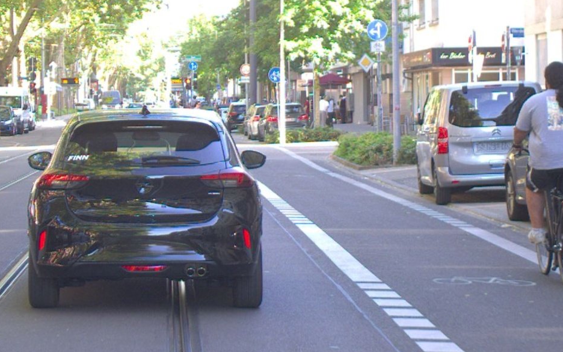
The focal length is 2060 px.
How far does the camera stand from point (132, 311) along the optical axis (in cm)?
1491

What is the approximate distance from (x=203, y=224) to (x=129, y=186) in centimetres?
57

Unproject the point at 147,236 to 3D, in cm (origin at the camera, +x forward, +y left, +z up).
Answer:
(1399, 91, -41)

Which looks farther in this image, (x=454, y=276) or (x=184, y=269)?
(x=454, y=276)

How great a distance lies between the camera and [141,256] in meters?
14.0

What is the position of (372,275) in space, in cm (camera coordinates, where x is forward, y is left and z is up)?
(1841, -81, -88)

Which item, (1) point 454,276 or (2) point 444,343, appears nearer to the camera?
(2) point 444,343

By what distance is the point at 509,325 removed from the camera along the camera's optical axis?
48.0 ft

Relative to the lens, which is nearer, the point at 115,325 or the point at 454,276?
the point at 115,325

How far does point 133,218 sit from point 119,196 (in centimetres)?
18

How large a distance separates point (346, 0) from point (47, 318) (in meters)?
64.5

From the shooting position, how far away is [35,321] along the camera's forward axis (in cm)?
1412

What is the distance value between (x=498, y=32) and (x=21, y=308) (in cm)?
6570

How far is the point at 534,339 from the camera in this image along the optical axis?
45.7ft

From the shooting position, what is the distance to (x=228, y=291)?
1446 cm

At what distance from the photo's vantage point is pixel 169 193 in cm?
1406

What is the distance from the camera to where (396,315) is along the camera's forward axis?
1503 centimetres

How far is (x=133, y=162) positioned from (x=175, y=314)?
3.84 ft

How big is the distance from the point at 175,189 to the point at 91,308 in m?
1.37

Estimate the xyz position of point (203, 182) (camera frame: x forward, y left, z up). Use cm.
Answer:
(1410, 54, -4)

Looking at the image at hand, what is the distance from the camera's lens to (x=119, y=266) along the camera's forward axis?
1405 centimetres
